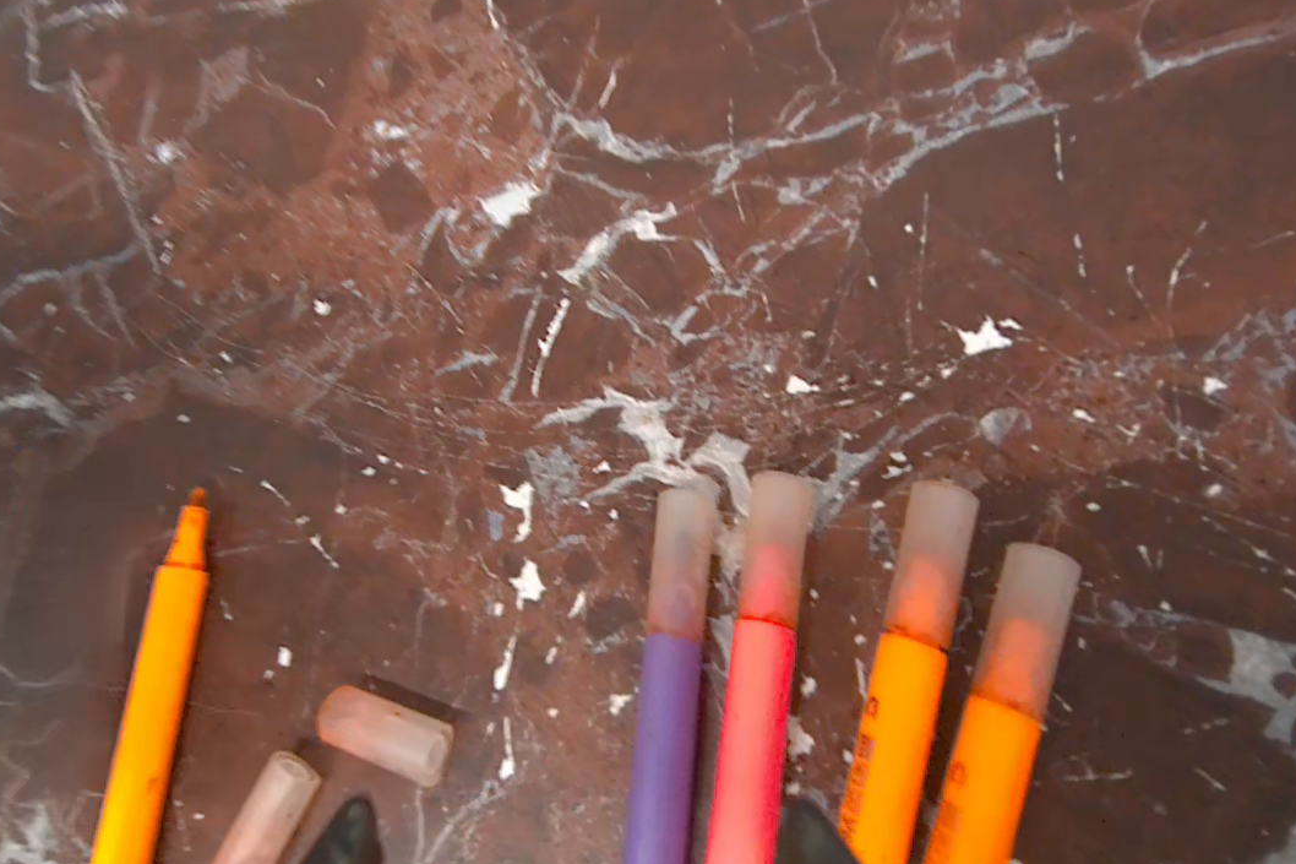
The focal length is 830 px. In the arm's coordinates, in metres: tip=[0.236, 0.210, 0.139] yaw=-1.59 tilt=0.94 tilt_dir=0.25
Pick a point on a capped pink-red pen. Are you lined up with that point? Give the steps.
Capped pink-red pen: pixel (745, 770)
Spot straight below the gripper: (729, 800)
Offset right in the picture ≈ 0.004 m
Offset up in the picture ≈ 0.006 m
Picture right, in the arm's axes = (cos(yaw), sin(yaw)) = (cos(-1.59), sin(-1.59)) = (-0.019, -1.000)
Picture up, in the arm's axes = (-sin(yaw), cos(yaw)) = (1.000, -0.019)
Move = offset right × picture right + offset up × picture up = 0.004 × (-0.019, -1.000) + 0.006 × (1.000, -0.019) = (0.006, -0.004) m
Goal = tip + move = (0.236, 0.210) + (0.006, -0.004) = (0.242, 0.206) m
Distance to move = √(0.006² + (-0.004)²) = 0.007 m
Lined up (within 0.02 m)? 0.007 < 0.02, so yes
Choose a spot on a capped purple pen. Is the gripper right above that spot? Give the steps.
Capped purple pen: pixel (662, 770)
Spot straight below the gripper: (729, 800)
Offset right in the picture ≈ -0.016 m
Offset up in the picture ≈ 0.007 m
Picture right, in the arm's axes = (cos(yaw), sin(yaw)) = (cos(-1.59), sin(-1.59)) = (-0.019, -1.000)
Picture up, in the arm's axes = (-sin(yaw), cos(yaw)) = (1.000, -0.019)
Move = offset right × picture right + offset up × picture up = -0.016 × (-0.019, -1.000) + 0.007 × (1.000, -0.019) = (0.007, 0.016) m
Goal = tip + move = (0.236, 0.210) + (0.007, 0.016) = (0.243, 0.226) m
Distance to move = √(0.007² + 0.016²) = 0.017 m
Lined up (within 0.02 m)? 0.017 < 0.02, so yes
